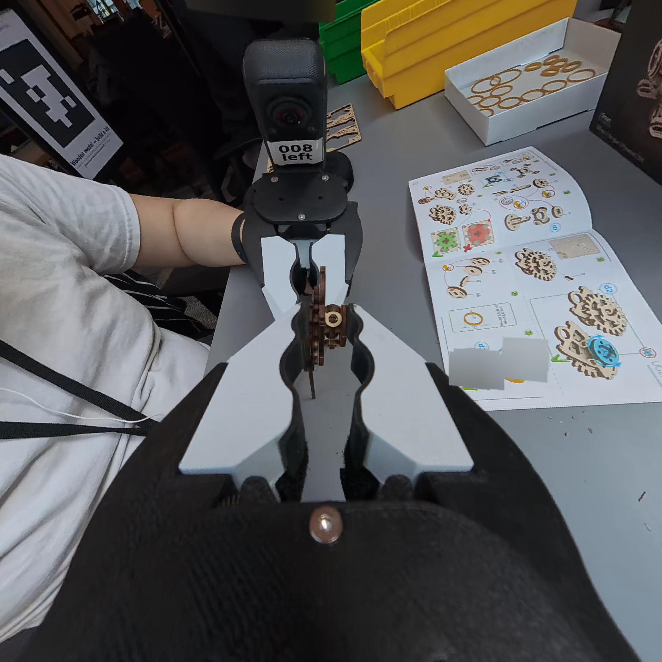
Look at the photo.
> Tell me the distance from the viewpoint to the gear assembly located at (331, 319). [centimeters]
14.2
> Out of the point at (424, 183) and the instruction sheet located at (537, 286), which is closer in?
instruction sheet located at (537, 286)
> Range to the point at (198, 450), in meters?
0.067
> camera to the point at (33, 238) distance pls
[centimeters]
28.8
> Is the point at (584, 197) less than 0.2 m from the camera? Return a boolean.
false
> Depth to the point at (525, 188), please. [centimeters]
27.2
